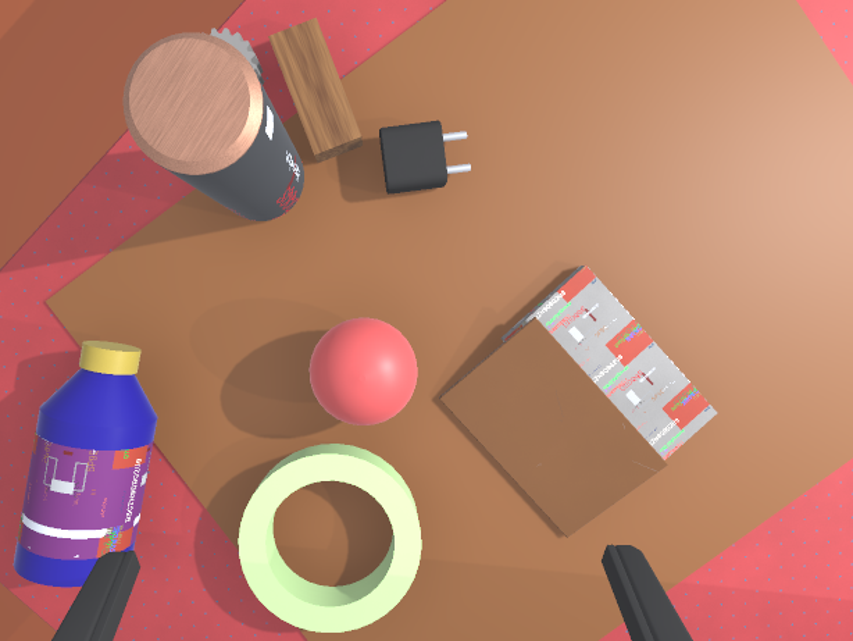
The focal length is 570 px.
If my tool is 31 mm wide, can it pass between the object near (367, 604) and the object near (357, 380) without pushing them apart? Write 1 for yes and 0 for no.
0
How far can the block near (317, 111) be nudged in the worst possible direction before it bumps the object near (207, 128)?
9 mm
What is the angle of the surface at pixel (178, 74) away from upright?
90 degrees
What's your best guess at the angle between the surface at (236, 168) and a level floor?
89 degrees
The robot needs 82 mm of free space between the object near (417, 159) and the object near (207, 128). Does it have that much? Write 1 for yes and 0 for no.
0
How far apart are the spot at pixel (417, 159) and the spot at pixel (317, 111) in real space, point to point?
63 mm
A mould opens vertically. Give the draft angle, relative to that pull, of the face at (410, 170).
88 degrees
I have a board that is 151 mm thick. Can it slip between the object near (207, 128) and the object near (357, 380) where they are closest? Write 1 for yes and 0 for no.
0
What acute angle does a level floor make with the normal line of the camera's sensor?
85 degrees
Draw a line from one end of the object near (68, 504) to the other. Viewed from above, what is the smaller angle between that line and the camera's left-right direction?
79 degrees
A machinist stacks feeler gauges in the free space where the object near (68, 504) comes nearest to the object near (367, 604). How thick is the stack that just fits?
58 mm
